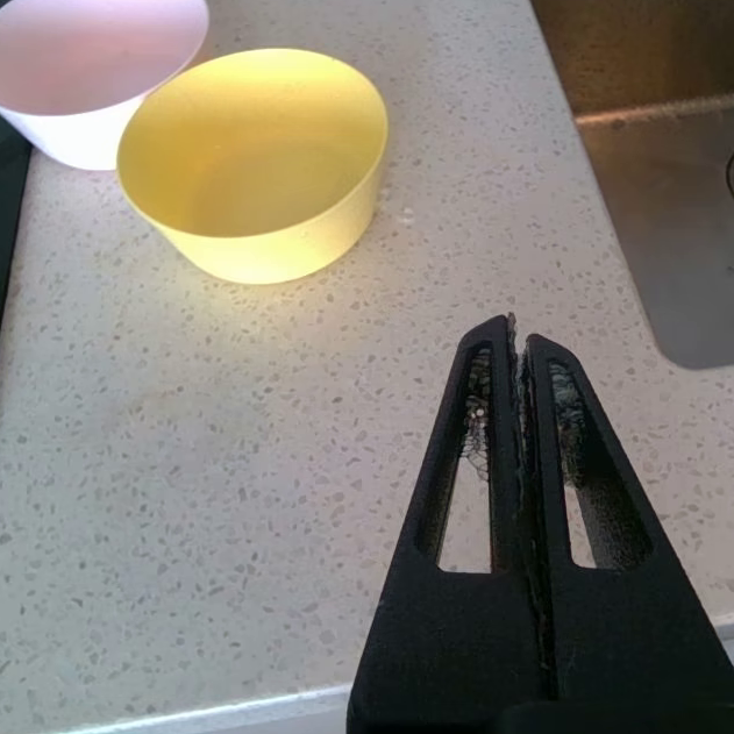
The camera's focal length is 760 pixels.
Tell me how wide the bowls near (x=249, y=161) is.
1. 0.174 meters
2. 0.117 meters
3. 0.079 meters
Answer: 2
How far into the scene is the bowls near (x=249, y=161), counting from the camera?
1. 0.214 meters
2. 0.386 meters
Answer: 2
